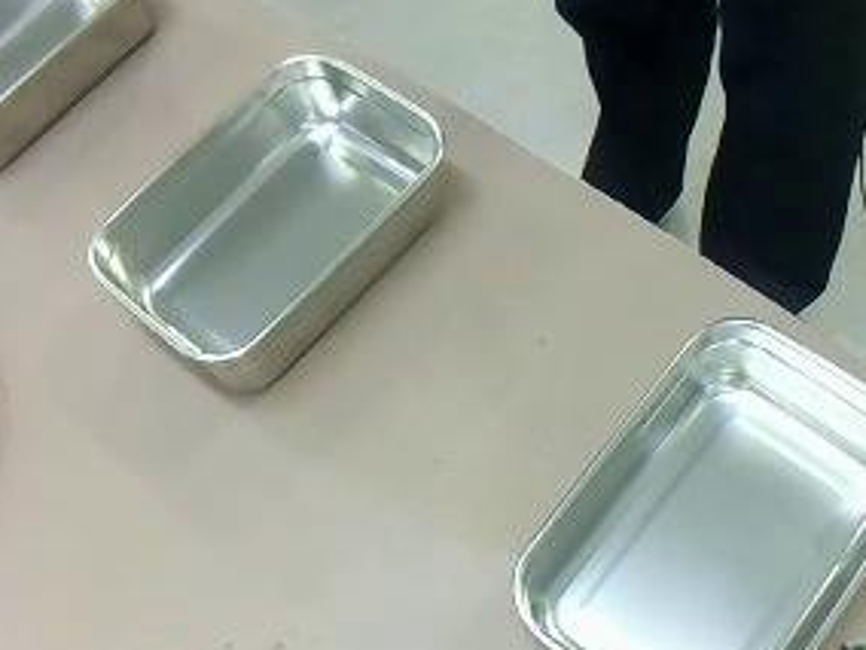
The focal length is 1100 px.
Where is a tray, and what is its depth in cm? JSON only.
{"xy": [696, 566], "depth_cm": 52.4}
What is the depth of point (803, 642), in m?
0.504
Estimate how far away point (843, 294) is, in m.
1.591
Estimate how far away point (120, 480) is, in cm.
57.3
